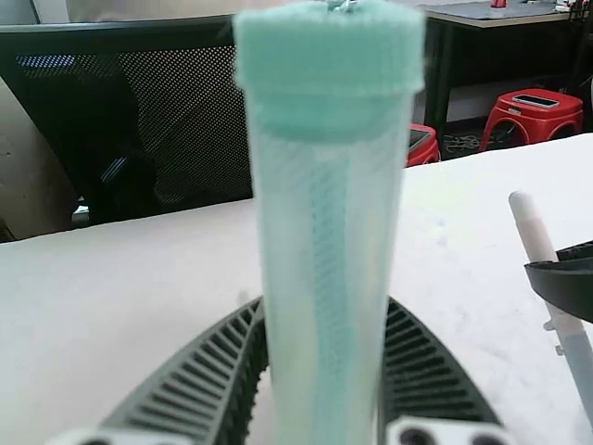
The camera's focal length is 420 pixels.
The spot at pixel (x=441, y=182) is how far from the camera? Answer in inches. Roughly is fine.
approximately 20 inches
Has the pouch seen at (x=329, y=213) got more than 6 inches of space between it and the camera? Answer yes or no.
no
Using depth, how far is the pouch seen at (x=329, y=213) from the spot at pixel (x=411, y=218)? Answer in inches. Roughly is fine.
approximately 15 inches
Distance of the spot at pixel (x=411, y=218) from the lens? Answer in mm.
approximately 444 millimetres
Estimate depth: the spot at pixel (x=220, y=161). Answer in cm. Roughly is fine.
approximately 64 centimetres
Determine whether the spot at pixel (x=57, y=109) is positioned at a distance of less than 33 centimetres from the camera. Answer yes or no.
no
